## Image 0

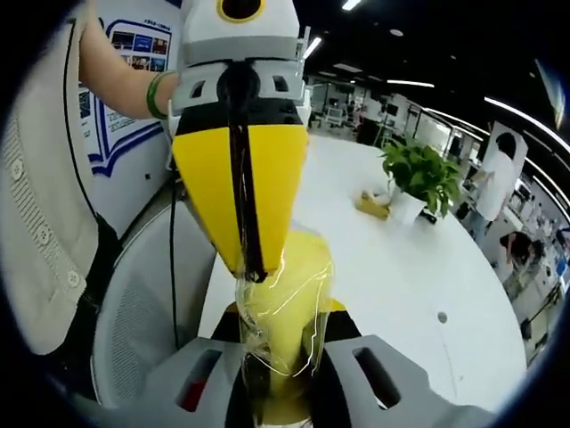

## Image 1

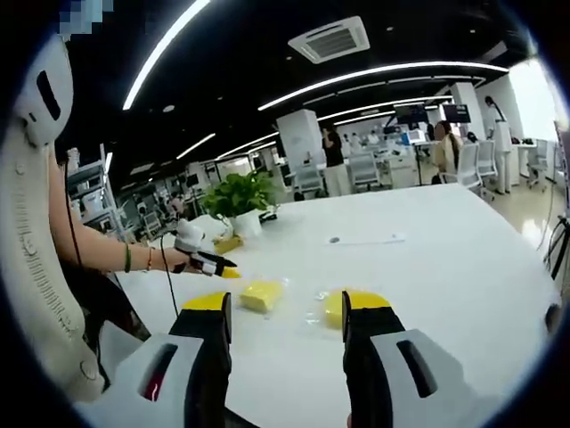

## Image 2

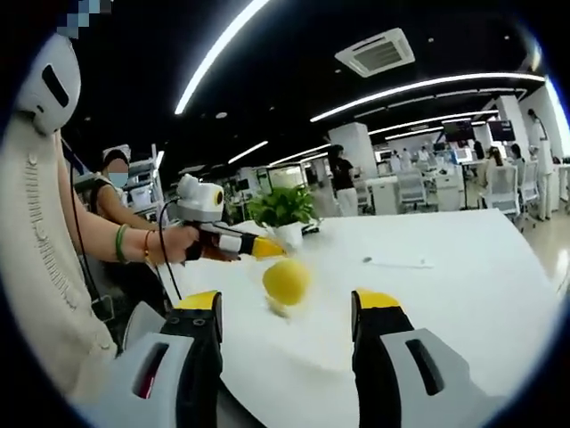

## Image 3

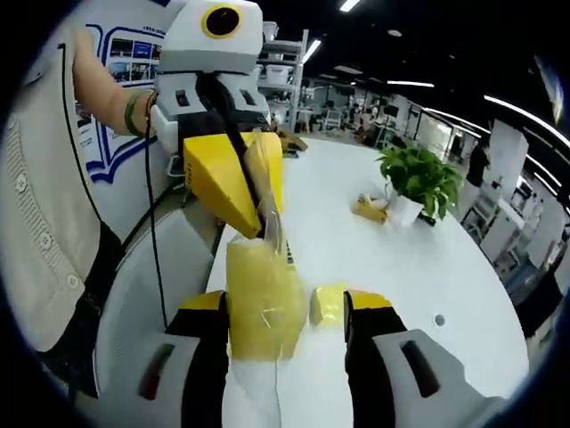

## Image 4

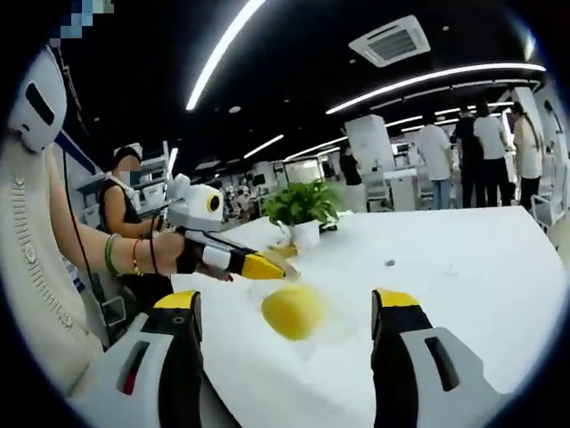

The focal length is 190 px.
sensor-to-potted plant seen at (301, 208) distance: 3 feet
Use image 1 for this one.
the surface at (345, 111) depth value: 18 feet
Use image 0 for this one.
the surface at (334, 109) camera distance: 16 feet
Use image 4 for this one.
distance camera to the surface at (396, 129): 16 feet
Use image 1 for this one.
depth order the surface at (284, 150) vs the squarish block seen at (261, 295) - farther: The surface at (284, 150)
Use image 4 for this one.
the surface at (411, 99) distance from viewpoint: 13 feet
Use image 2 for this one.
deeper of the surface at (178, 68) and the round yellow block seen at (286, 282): The surface at (178, 68)
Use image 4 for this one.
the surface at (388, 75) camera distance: 8 feet
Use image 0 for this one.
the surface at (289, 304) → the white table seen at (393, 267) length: 2 feet
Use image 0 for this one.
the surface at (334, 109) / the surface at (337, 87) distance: 2 feet
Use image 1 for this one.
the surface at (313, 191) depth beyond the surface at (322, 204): 9 feet
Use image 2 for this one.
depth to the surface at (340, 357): 1 foot
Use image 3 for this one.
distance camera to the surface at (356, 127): 17 feet
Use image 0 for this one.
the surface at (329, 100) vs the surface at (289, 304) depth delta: 16 feet
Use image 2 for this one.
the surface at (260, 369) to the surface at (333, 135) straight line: 19 feet
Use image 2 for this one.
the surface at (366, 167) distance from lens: 16 feet
